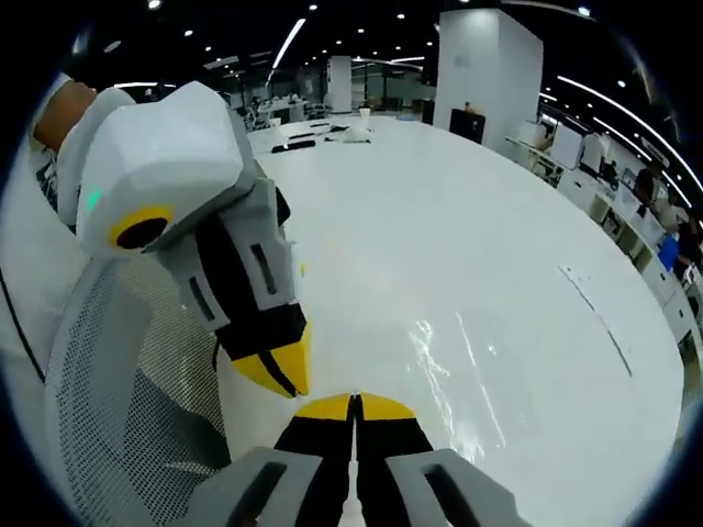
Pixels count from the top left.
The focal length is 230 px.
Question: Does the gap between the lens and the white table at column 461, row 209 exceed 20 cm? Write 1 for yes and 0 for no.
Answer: 1

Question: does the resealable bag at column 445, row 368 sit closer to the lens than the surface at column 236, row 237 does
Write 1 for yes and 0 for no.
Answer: 0

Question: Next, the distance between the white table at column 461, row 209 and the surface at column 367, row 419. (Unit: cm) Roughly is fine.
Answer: 46 cm

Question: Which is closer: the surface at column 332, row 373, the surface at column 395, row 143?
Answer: the surface at column 332, row 373

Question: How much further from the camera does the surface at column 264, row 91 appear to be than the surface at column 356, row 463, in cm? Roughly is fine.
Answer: 360 cm

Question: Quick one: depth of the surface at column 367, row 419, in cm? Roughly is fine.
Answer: 8 cm

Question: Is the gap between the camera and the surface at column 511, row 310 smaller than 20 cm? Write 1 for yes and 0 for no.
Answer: 0

